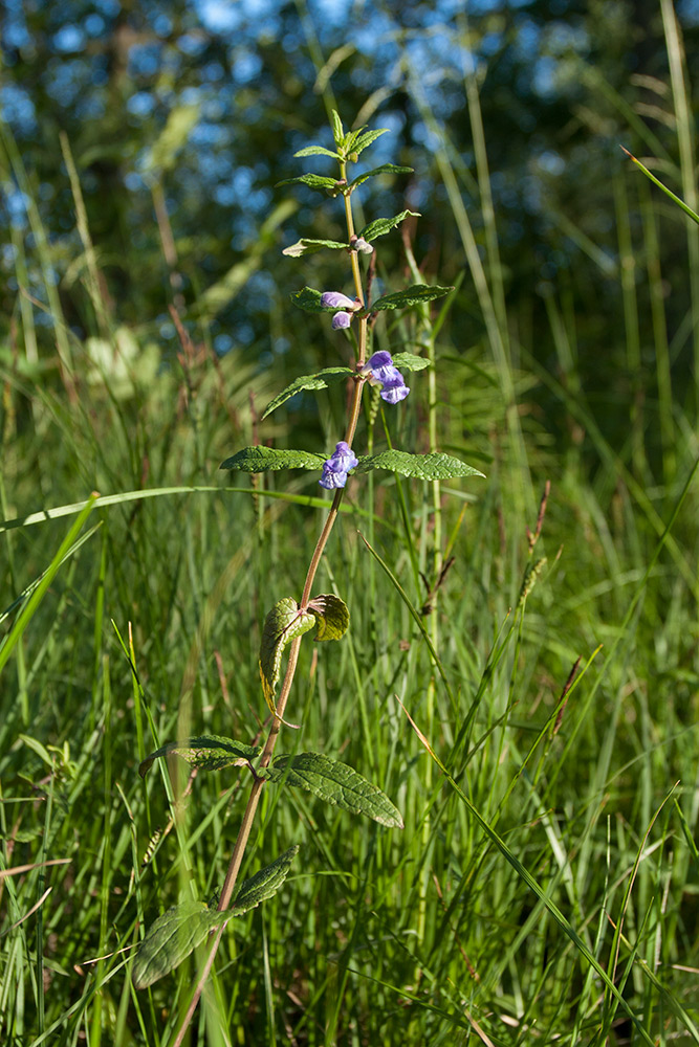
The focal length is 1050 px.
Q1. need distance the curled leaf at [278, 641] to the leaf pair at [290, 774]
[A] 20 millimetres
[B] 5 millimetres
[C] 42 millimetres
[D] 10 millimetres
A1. [C]

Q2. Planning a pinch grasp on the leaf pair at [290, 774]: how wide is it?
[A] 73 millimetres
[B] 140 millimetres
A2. [A]

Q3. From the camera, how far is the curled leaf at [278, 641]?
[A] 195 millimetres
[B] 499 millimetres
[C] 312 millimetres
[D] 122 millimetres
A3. [C]

